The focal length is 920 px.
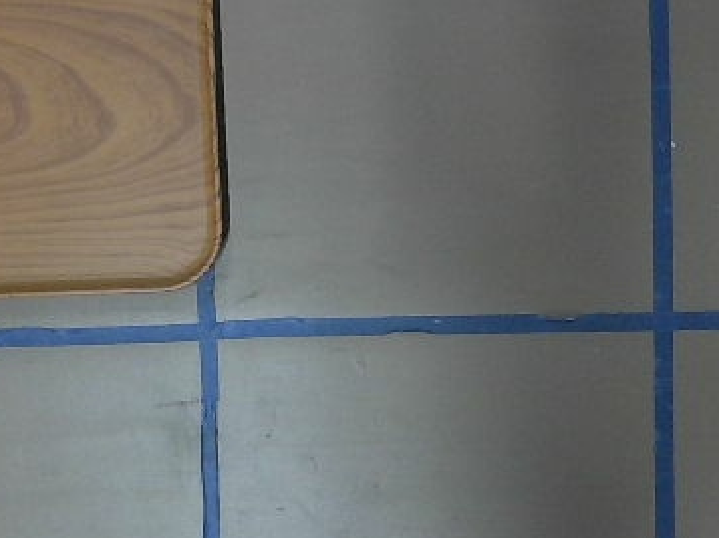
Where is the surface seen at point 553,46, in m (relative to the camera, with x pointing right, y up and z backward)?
(0.101, 0.117, -0.487)

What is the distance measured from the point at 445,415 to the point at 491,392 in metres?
0.03

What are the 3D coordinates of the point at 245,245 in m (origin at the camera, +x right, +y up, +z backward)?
(-0.061, 0.013, -0.490)

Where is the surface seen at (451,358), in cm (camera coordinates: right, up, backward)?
(4.9, -4.7, -49.5)

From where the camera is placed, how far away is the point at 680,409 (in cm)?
49.7

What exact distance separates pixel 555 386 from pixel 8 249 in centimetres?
30.2

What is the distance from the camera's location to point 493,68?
19.18 inches

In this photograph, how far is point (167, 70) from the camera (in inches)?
18.97

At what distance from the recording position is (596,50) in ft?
1.60

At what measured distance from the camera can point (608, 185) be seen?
49.1 centimetres

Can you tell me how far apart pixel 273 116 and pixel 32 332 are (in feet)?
0.58

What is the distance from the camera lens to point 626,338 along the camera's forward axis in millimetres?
495

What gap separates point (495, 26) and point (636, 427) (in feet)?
0.74

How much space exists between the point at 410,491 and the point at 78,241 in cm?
22.3

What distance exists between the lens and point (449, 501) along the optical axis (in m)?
0.50

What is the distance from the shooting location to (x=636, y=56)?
0.49 m

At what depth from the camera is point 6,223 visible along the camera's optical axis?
1.594ft

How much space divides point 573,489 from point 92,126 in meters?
0.32
